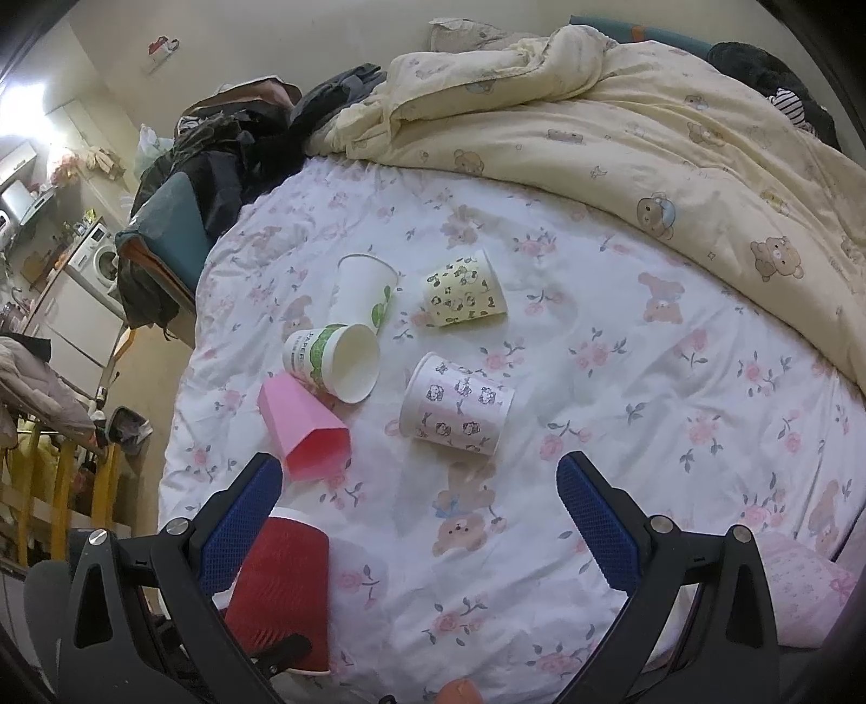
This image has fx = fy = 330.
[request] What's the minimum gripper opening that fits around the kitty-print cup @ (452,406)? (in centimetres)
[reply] 7.1 centimetres
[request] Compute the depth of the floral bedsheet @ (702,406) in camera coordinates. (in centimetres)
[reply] 20.2 centimetres
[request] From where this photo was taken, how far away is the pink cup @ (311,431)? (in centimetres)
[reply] 24.9 centimetres
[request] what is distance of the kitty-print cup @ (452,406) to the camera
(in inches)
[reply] 8.9 inches
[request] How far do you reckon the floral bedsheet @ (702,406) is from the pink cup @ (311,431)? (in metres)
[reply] 0.325 metres
